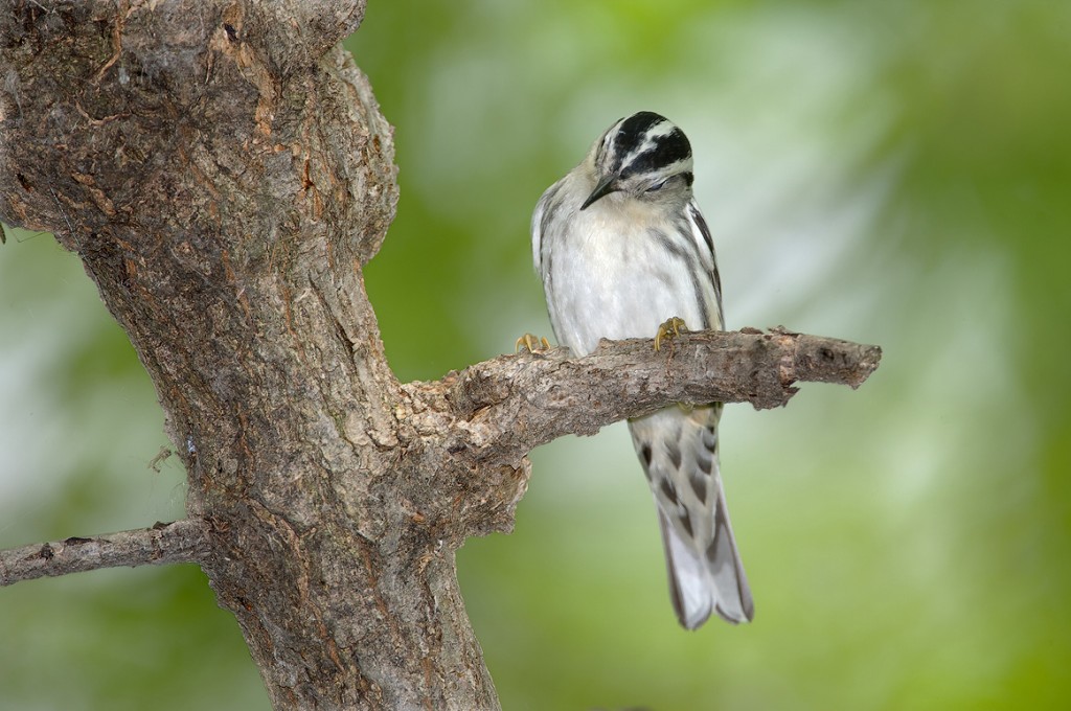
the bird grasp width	47 millimeters.
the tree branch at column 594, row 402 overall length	86 millimeters.
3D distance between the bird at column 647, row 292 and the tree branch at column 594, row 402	93 millimeters.
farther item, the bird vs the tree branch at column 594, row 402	The bird.
